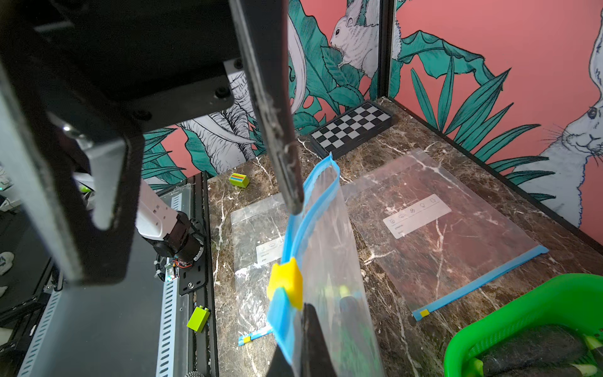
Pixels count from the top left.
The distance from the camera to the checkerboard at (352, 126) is 26.1 inches.
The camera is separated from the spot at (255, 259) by 20.6 inches.
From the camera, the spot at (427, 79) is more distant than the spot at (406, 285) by 7.6 inches.
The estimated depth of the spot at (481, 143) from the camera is 20.6 inches.
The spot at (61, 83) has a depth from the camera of 2.6 inches.
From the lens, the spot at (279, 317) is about 2.9 inches away.
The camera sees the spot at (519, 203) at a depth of 17.3 inches.
